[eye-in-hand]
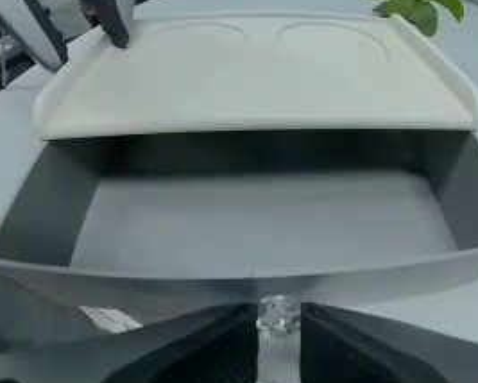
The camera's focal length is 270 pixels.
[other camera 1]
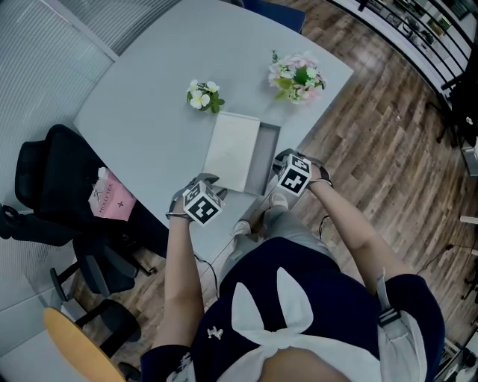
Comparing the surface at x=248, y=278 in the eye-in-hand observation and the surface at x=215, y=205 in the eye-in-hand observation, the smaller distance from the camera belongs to the surface at x=248, y=278 in the eye-in-hand observation.
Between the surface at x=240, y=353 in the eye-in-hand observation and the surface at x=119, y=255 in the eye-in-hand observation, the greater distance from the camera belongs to the surface at x=119, y=255 in the eye-in-hand observation.
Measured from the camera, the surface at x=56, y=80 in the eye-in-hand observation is 13.4 centimeters away.
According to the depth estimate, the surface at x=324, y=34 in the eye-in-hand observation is 17.6 centimeters from the camera.
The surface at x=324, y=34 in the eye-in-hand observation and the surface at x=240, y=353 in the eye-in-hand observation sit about 20.5 centimeters from each other.
